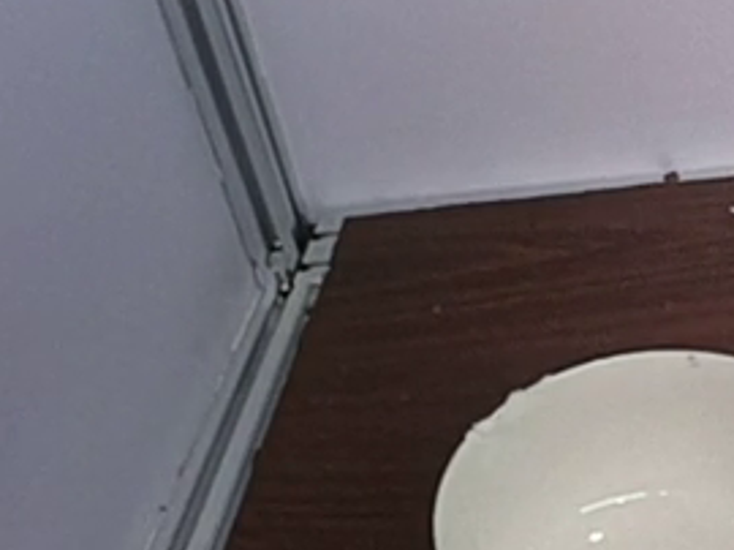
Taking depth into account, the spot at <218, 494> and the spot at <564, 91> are 27.0 cm apart.
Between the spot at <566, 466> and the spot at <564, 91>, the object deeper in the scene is the spot at <564, 91>.
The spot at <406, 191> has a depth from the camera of 51.7 cm.
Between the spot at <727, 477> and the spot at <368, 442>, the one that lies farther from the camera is the spot at <368, 442>.
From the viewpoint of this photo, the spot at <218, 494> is 35.0 cm away.
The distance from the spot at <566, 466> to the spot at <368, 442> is 10.8 cm.
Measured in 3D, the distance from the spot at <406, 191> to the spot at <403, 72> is 7.2 cm.
